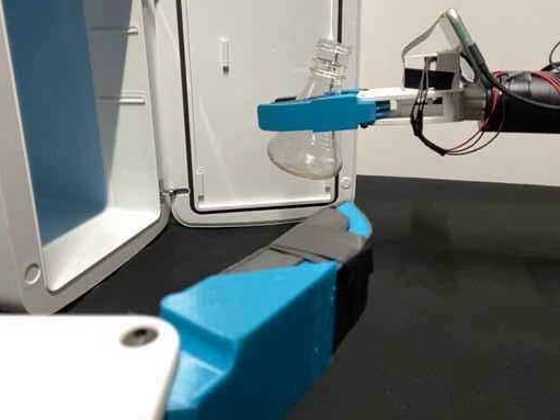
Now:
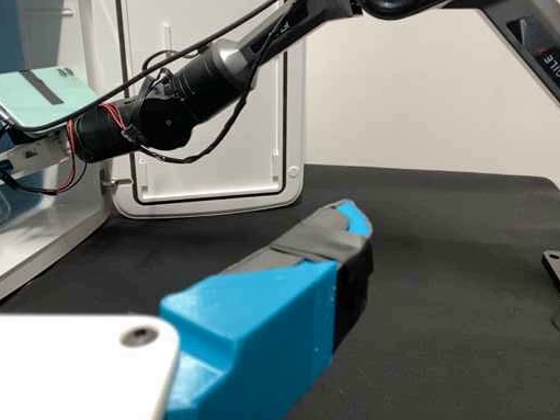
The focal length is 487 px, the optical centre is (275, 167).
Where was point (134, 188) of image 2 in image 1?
[191, 197]
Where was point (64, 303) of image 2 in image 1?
[128, 307]
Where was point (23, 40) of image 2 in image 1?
[92, 57]
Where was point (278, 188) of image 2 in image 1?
[331, 198]
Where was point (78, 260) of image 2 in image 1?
[140, 266]
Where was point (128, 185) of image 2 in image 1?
[186, 195]
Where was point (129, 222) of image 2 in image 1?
[186, 230]
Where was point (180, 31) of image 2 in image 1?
[236, 45]
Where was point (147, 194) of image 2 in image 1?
[203, 203]
